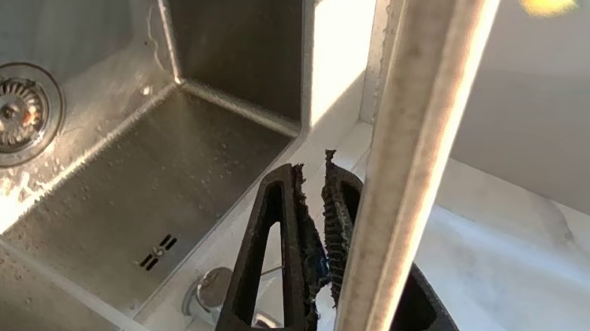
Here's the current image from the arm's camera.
the steel sink near (100, 227) depth ... 21.5 inches
closer to viewer the drain near (10, 112) vs point (90, 79) ... the drain near (10, 112)
point (221, 44) depth estimate ... 24.6 inches
camera range to point (372, 5) ... 26.5 inches
depth at point (53, 162) ... 22.2 inches
